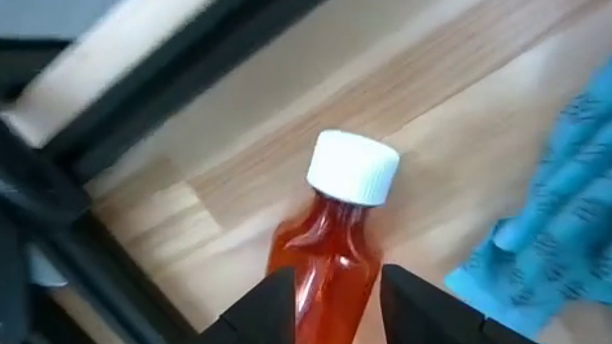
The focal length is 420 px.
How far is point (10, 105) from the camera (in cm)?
18.0
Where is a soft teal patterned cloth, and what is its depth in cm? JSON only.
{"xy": [604, 242], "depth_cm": 15.0}
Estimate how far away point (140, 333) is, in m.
0.19
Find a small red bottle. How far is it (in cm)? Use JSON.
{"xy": [322, 243], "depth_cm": 15.1}
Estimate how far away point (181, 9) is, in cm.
15.6
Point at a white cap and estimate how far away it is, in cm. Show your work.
Location: (355, 163)
Edges: (312, 156), (392, 180)
Size in the image = √((392 − 312)² + (180 − 156)²) = 84 px
Physical size ≈ 2.9 cm
Depth = focal length × physical size / size in the image = 420 × 2.9 / 84 = 14.5 cm
